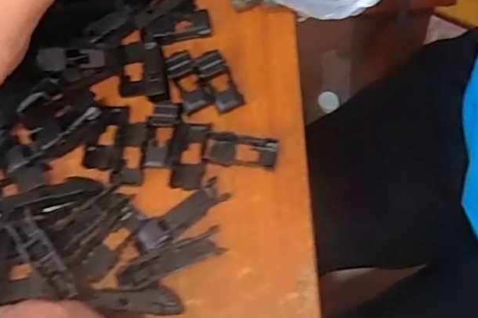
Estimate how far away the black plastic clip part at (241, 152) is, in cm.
39.9
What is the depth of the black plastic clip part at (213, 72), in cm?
41.9
